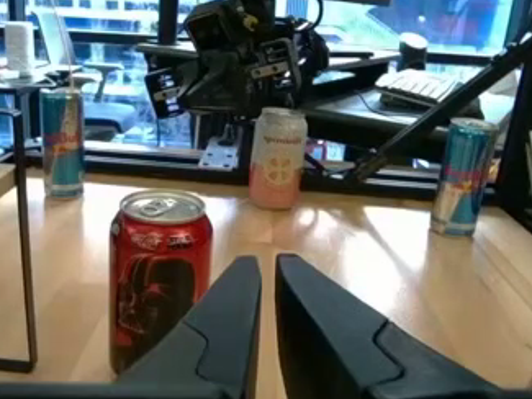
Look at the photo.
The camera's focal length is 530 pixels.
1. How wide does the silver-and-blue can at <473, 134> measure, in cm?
5.1 cm
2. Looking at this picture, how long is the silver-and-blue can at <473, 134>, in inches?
5.4 in
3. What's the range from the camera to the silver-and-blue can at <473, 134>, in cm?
59.8 cm
